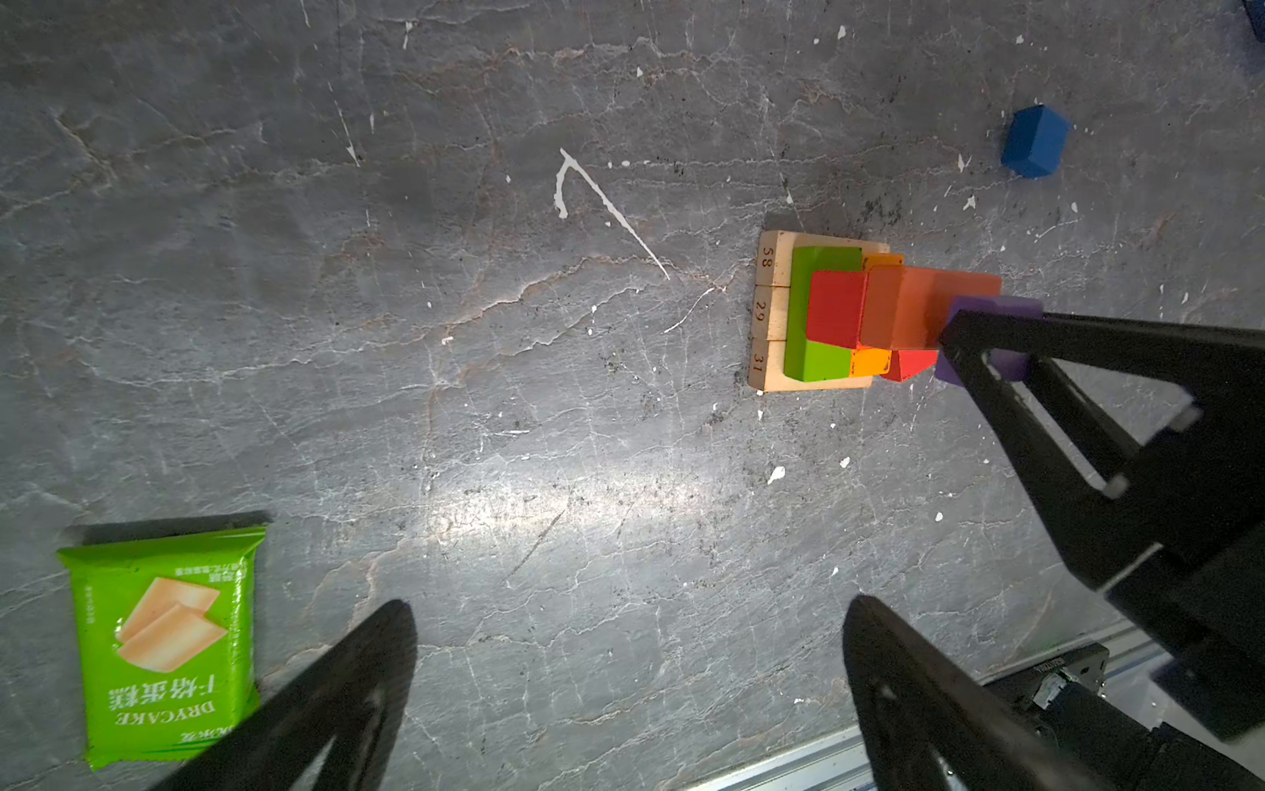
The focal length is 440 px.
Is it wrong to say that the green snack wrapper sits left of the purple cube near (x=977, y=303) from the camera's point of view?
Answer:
No.
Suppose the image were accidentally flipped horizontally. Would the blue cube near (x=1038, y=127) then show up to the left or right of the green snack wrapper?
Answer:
Left.
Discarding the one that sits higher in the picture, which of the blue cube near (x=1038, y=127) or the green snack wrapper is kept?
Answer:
The green snack wrapper.
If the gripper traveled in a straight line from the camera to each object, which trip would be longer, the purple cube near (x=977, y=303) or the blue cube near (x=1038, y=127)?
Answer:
The blue cube.
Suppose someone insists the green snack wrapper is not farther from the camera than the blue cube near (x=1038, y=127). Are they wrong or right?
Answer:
Right.
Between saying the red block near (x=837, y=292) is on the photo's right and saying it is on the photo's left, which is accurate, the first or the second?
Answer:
The first.
